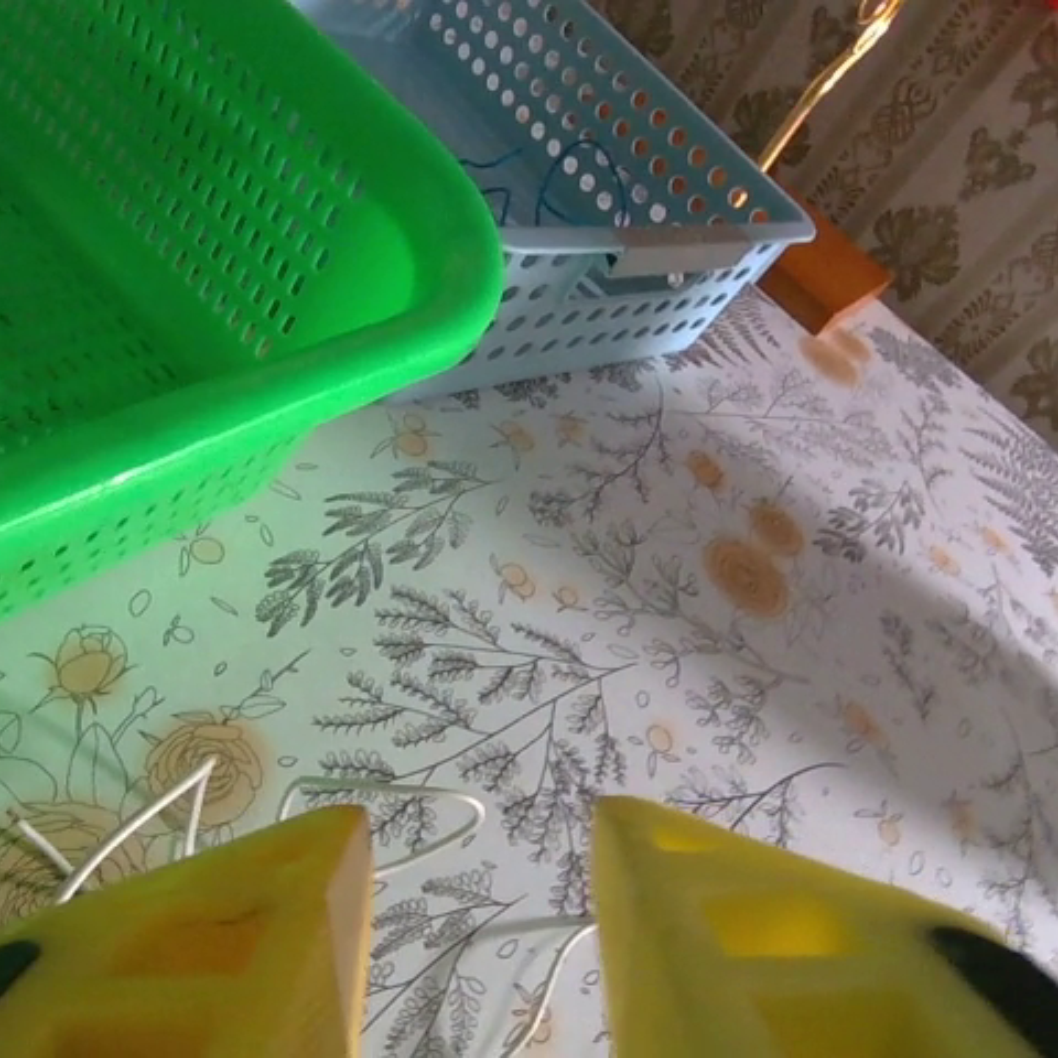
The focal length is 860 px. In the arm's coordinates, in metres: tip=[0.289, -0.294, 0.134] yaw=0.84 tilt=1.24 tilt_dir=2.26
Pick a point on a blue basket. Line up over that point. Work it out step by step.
Blue basket: pixel (587, 155)
Where the gripper would land: below the picture
Offset right in the picture ≈ 0.094 m
Offset up in the picture ≈ 0.403 m
Picture right, in the arm's axes = (cos(yaw), sin(yaw)) = (cos(0.84), sin(0.84)) = (0.667, 0.745)
Picture up, in the arm's axes = (-sin(yaw), cos(yaw)) = (-0.745, 0.667)
Move = offset right * picture right + offset up * picture up = 0.094 * (0.667, 0.745) + 0.403 * (-0.745, 0.667) = (-0.238, 0.339) m
Target = tip + move = (0.289, -0.294) + (-0.238, 0.339) = (0.051, 0.045) m
Length of the move = sqrt((-0.238)^2 + 0.339^2) = 0.414 m
Lined up before the move (within 0.02 m)? 0.414 >= 0.02, so no
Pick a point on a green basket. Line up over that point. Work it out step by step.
Green basket: pixel (89, 247)
Where the gripper would land: below the picture
Offset right in the picture ≈ -0.098 m
Offset up in the picture ≈ 0.226 m
Picture right, in the arm's axes = (cos(yaw), sin(yaw)) = (cos(0.84), sin(0.84)) = (0.667, 0.745)
Picture up, in the arm's axes = (-sin(yaw), cos(yaw)) = (-0.745, 0.667)
Move = offset right * picture right + offset up * picture up = -0.098 * (0.667, 0.745) + 0.226 * (-0.745, 0.667) = (-0.234, 0.078) m
Target = tip + move = (0.289, -0.294) + (-0.234, 0.078) = (0.055, -0.216) m
Length of the move = sqrt((-0.234)^2 + 0.078^2) = 0.247 m
Lined up before the move (within 0.02 m)? 0.247 >= 0.02, so no
